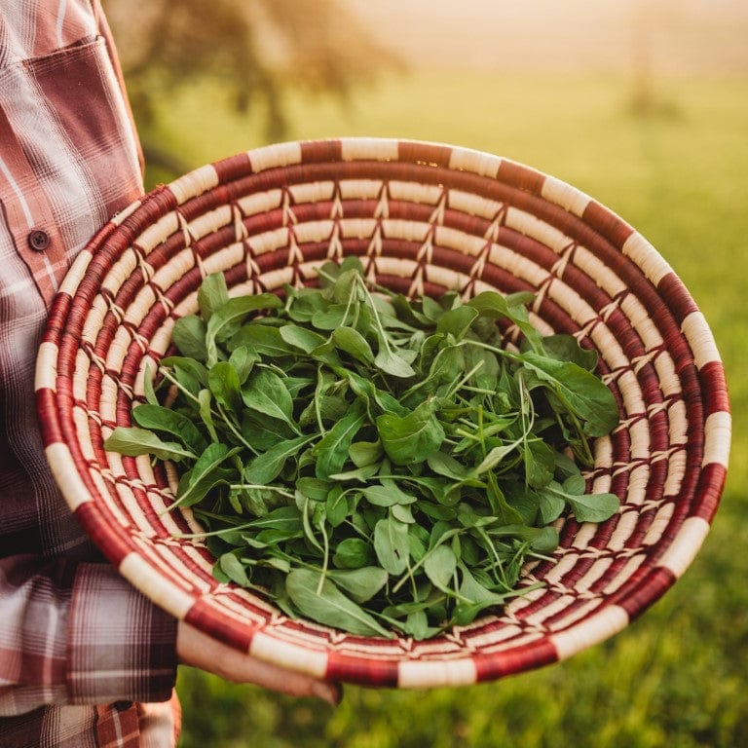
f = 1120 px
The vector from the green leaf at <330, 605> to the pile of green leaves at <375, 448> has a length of 8.7cm.
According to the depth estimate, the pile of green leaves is 56.4cm from the camera.
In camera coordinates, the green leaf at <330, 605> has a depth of 51.5cm.
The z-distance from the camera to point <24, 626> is 50.7cm.
